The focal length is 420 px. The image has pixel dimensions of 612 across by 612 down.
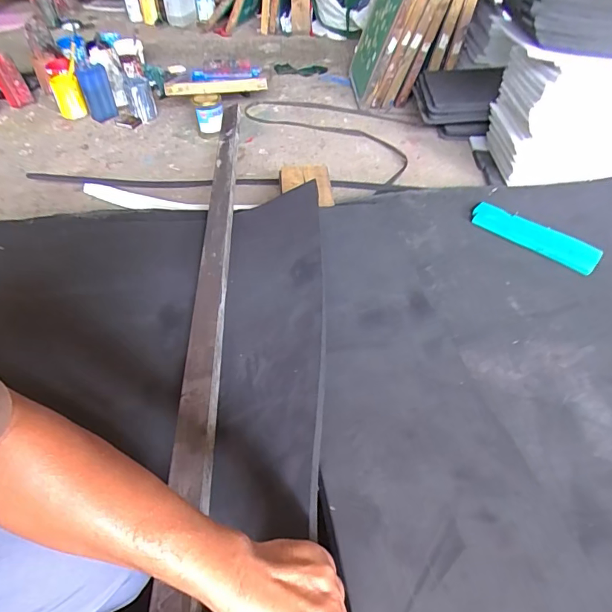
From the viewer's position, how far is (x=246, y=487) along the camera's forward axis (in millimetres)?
534

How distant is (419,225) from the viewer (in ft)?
3.225

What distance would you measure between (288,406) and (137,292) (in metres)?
0.464

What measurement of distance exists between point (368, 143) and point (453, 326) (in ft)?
2.743

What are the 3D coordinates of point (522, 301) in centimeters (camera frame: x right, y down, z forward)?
(42.9, -0.9, 83.8)

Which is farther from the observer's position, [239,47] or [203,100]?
[239,47]

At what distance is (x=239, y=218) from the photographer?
987 mm

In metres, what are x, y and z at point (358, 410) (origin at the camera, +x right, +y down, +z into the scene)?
(0.075, 0.148, 0.601)

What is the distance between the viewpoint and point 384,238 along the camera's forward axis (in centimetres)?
94.9

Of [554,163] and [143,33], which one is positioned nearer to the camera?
[554,163]

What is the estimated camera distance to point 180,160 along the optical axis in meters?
1.381

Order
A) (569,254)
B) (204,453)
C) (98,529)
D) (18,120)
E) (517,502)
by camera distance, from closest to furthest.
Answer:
(98,529), (517,502), (204,453), (569,254), (18,120)

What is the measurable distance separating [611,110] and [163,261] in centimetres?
112.2

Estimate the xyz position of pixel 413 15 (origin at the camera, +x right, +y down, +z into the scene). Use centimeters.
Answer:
(32.2, -86.7, 125.6)

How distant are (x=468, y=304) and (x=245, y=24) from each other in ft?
5.158

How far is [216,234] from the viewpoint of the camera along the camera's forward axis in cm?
87.6

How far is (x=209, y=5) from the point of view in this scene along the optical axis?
6.049 feet

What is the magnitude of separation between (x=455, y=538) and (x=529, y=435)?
26.9 cm

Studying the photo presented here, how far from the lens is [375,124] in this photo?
1.470 meters

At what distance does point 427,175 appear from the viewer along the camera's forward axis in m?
1.329

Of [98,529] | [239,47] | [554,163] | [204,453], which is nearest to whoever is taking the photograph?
[98,529]

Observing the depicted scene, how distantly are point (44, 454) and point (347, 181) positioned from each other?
1155 millimetres

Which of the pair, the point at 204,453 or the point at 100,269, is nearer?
the point at 204,453
